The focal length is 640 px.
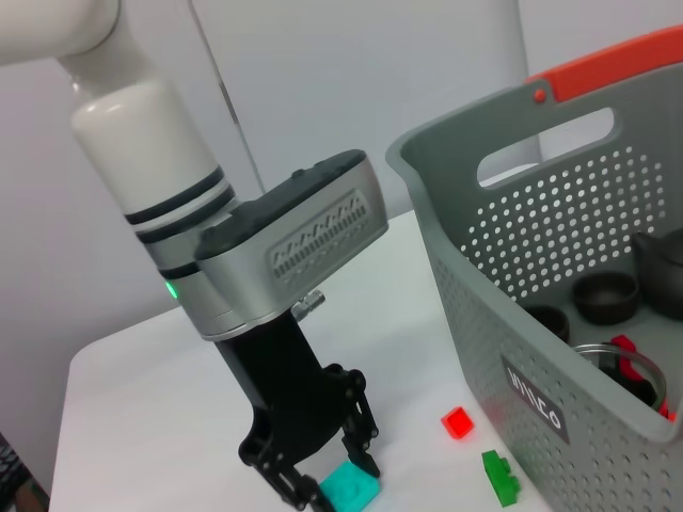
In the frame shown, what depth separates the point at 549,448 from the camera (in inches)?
12.91

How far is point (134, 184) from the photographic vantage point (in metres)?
0.318

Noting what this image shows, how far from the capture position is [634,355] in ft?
1.304

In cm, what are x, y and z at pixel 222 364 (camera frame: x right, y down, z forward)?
(-11.9, 10.0, 61.4)

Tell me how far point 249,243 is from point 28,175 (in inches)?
18.19

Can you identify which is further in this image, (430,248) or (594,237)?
(594,237)

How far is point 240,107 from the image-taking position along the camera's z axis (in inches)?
27.50

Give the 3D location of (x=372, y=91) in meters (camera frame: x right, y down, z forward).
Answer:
(0.028, -0.189, 0.727)

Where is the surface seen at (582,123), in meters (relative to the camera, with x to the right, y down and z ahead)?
(0.279, -0.162, 0.777)

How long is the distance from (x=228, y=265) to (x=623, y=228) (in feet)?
1.097

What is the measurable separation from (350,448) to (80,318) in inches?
17.70

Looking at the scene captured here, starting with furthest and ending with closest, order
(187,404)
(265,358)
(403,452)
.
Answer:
1. (187,404)
2. (403,452)
3. (265,358)

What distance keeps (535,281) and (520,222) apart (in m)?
0.054

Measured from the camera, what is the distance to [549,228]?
1.598ft

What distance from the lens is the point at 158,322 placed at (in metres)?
0.723

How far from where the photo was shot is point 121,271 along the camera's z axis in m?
0.739

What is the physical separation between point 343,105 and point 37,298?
1.323 ft

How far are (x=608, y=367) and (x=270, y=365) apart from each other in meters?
0.219

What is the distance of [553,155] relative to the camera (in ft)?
2.634

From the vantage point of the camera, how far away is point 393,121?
0.748 metres

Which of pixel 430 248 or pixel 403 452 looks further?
pixel 403 452

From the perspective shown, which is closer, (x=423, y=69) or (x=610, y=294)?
(x=610, y=294)

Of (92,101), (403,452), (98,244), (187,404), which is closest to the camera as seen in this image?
(92,101)
